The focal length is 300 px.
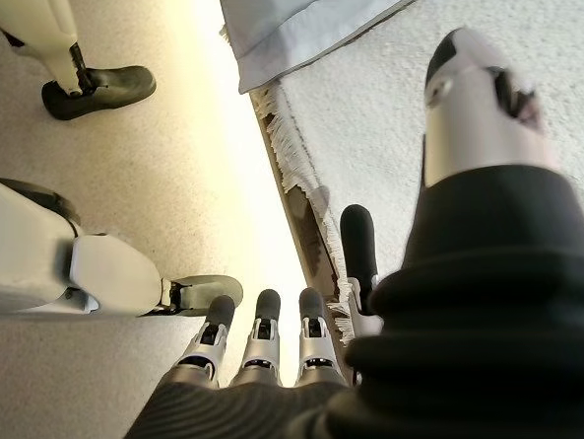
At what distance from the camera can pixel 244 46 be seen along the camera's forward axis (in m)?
0.352

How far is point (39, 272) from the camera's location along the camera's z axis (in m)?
0.217

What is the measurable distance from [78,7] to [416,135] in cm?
67.1

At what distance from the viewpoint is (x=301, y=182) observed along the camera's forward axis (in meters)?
0.336

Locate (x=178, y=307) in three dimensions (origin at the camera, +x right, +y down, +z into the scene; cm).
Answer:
(-16.5, 12.9, 44.2)

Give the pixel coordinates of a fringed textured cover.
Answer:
(389,103)

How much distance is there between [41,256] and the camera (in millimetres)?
219

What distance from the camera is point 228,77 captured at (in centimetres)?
56.1

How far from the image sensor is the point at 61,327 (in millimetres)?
495

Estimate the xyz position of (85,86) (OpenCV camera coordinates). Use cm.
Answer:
(-34.9, -22.5, 51.7)

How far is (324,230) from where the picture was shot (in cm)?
32.1

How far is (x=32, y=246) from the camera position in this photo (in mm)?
211
